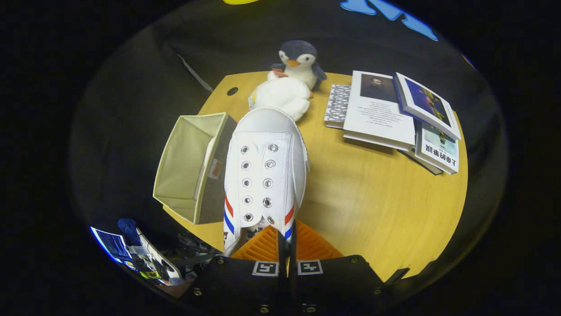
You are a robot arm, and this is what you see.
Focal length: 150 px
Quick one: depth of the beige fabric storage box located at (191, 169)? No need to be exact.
approx. 17 in
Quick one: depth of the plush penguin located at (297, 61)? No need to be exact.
approx. 11 in
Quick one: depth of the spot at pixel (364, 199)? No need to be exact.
approx. 11 in
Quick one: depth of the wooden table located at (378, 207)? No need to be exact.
approx. 11 in
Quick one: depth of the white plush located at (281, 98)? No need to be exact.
approx. 13 in
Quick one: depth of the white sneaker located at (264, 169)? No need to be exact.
approx. 5 in
